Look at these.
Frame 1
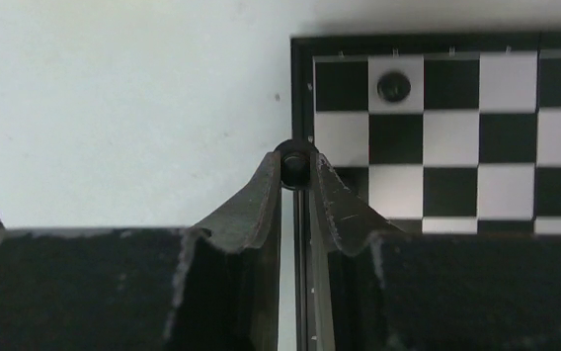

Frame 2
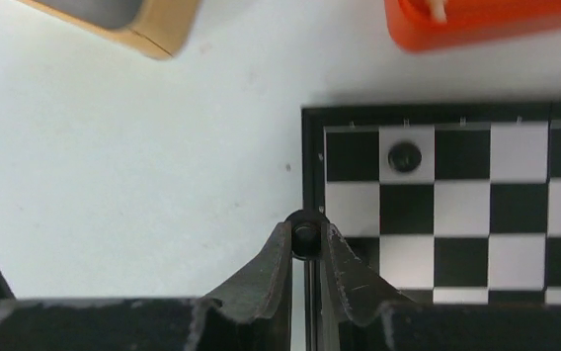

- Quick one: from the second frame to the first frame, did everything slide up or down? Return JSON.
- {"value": "up"}
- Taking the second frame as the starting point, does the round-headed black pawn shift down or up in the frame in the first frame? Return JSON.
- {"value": "up"}
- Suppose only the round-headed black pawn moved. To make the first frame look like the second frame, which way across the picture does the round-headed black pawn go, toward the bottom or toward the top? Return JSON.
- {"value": "toward the bottom"}
